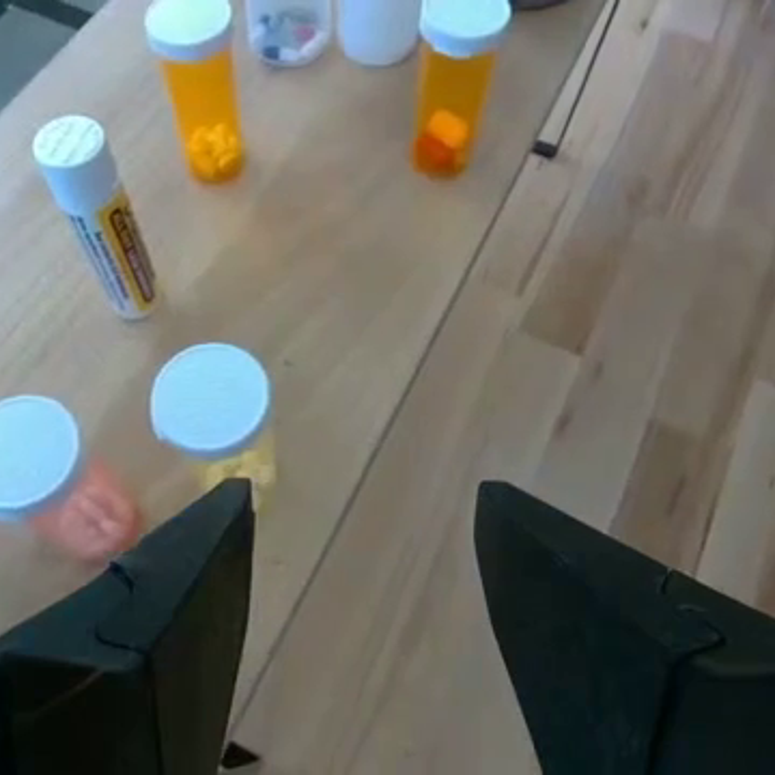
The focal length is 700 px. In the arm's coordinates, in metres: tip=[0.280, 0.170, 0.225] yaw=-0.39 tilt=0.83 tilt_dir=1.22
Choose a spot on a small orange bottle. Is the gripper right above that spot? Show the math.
Small orange bottle: pixel (461, 52)
Spot straight below the gripper: (359, 674)
Offset right in the picture ≈ 0.032 m
Offset up in the picture ≈ 0.153 m
Picture right, in the arm's axes = (cos(yaw), sin(yaw)) = (cos(-0.39), sin(-0.39)) = (0.925, -0.380)
Picture up, in the arm's axes = (-sin(yaw), cos(yaw)) = (0.380, 0.925)
Move = offset right × picture right + offset up × picture up = 0.032 × (0.925, -0.380) + 0.153 × (0.380, 0.925) = (0.088, 0.129) m
Goal = tip + move = (0.280, 0.170) + (0.088, 0.129) = (0.368, 0.299) m
Distance to move = √(0.088² + 0.129²) = 0.156 m
Lined up (within 0.02 m)? 0.156 ≥ 0.02, so no
